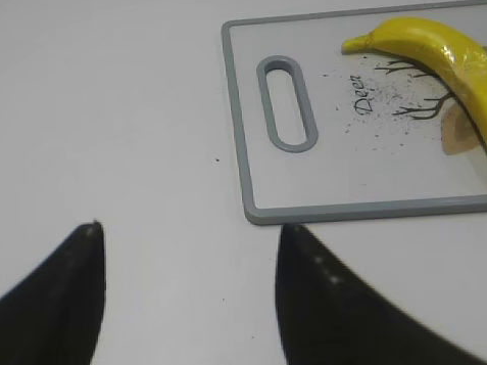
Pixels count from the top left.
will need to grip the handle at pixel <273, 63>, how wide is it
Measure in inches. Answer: It measures about 1.6 in.
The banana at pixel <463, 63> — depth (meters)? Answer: Maybe 0.414 m.
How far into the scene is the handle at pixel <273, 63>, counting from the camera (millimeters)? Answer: Estimated at 469 mm.
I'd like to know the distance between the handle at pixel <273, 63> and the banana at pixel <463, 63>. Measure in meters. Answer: 0.155 m or so.
